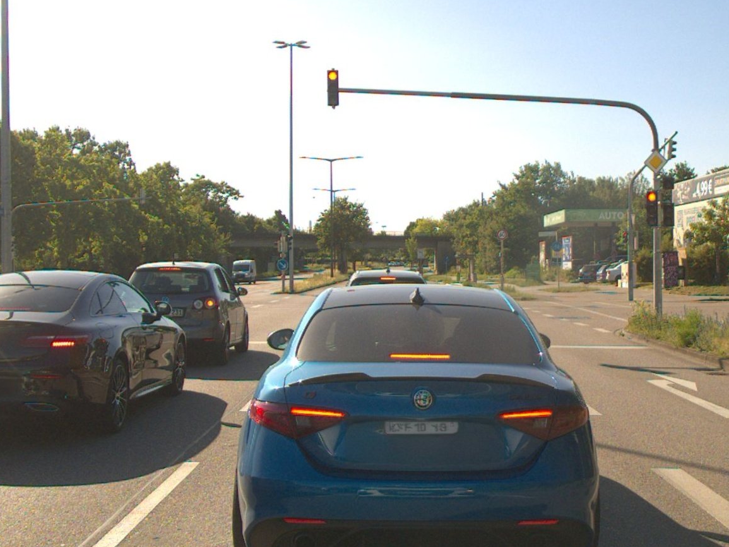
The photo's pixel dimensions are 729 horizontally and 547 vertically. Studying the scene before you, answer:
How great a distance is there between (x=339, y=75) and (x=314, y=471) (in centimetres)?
2052

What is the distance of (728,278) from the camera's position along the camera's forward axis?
54.2 metres

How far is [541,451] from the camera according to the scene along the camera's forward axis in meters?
4.56

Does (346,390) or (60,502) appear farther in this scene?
(60,502)

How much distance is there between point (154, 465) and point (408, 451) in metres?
3.91

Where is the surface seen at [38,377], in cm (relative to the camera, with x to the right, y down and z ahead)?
(-270, 82, 862)

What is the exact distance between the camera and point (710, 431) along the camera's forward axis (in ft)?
32.3

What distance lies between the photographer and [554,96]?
24542 mm

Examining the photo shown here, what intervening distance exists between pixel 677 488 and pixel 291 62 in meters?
56.5

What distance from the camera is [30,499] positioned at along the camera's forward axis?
273 inches

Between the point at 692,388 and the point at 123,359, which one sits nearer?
the point at 123,359

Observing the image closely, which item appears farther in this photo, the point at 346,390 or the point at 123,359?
the point at 123,359

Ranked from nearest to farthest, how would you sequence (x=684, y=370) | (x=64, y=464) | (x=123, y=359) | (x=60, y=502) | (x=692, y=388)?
(x=60, y=502) → (x=64, y=464) → (x=123, y=359) → (x=692, y=388) → (x=684, y=370)

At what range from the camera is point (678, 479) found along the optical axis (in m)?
7.54

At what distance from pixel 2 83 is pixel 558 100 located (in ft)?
45.2

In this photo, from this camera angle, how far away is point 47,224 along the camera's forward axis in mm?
72177

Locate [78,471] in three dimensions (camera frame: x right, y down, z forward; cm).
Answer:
(-216, 142, 783)

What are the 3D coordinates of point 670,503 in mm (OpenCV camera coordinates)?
(2070, 1479, 6807)

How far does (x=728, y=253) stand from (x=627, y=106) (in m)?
32.2

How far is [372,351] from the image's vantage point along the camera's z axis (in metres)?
4.78

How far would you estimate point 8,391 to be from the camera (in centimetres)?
849

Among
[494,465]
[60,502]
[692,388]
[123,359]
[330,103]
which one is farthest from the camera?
[330,103]

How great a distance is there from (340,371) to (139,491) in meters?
2.82
